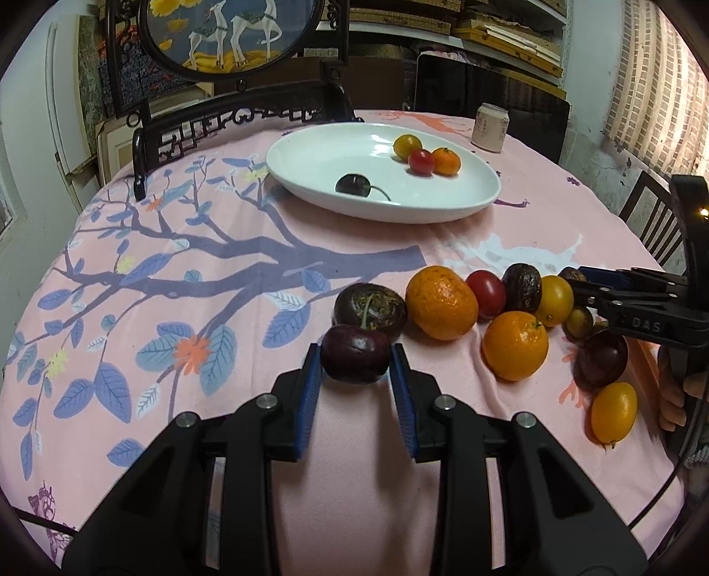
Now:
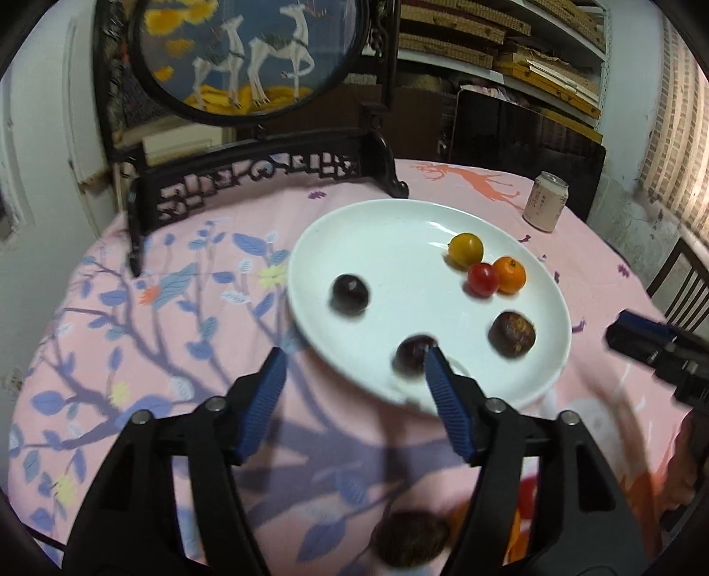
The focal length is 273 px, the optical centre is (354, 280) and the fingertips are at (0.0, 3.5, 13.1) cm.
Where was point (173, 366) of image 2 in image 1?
[174, 234]
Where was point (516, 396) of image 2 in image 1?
[446, 212]
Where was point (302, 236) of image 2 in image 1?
[276, 143]
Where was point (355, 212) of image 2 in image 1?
[317, 131]
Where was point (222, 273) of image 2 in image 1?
[214, 178]
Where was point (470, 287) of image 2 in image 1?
[411, 168]
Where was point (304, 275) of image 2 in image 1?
[280, 162]
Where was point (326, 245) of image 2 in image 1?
[296, 149]
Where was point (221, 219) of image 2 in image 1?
[211, 153]
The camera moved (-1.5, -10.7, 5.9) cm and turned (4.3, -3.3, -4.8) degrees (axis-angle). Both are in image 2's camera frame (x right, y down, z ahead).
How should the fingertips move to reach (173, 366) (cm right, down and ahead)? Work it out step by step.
Same point in image 1: (174, 234)
Lens distortion: too large to triangulate
Depth: about 16.9 cm
Right of the camera: about -13.9 cm
Down from the camera: about 6.6 cm
From the fingertips = (right, down, depth) - fingertips = (-13.9, 6.6, 16.9) - (0.0, 3.5, 13.1) = (-13.9, 3.1, 3.8) cm
Between the fingers? no
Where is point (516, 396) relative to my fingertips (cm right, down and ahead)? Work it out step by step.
Same point in image 1: (446, 212)
Lens distortion: too large to triangulate
Depth: about 14.3 cm
Right of the camera: about 10.5 cm
Down from the camera: about 7.5 cm
From the fingertips = (right, down, depth) - fingertips = (10.5, 7.5, 14.3) - (0.0, 3.5, 13.1) = (10.5, 4.0, 1.2) cm
Between the fingers? no
